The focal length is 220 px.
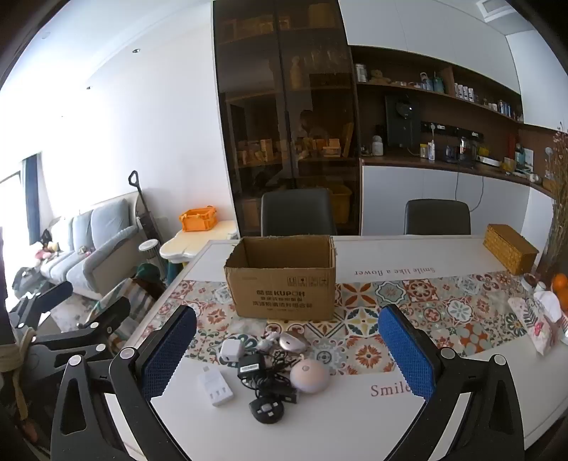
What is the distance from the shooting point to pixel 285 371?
1.216 feet

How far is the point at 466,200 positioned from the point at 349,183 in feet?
2.77

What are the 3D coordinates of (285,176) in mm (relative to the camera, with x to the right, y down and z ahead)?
(-15, -460, 1427)

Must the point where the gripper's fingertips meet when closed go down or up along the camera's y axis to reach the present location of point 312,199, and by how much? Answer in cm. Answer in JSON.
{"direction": "up", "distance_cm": 27.8}

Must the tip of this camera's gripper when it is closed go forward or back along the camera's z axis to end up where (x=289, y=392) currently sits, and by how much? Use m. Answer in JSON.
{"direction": "forward", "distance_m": 0.181}

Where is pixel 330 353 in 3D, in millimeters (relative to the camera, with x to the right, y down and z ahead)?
(88, 224, 405)

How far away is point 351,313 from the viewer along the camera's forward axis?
19.57 inches

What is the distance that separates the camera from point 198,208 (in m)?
1.89

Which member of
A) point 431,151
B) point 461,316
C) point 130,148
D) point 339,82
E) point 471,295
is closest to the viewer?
point 461,316

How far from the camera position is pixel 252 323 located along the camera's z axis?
0.50 metres

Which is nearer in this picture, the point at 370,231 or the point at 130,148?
the point at 370,231

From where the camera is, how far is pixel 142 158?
1.73 meters

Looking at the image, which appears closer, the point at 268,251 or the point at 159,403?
the point at 159,403

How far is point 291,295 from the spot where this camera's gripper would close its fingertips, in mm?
334

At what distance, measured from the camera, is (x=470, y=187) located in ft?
3.33

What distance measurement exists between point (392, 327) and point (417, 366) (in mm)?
27

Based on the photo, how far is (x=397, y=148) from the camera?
4.390 ft

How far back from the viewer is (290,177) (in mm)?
1424

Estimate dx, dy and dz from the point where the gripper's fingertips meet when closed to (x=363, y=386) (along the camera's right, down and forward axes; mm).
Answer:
(139, 225, 193)

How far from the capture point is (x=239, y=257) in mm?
548

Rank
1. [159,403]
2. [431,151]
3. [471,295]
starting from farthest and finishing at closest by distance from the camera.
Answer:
[431,151] > [471,295] > [159,403]

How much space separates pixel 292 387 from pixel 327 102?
56.54 inches

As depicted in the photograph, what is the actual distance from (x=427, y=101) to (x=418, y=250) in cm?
133.2

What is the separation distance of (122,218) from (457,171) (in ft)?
9.47

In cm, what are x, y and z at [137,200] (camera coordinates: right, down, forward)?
(-151.2, -44.1, 180.3)

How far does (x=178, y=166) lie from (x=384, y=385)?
6.845 ft
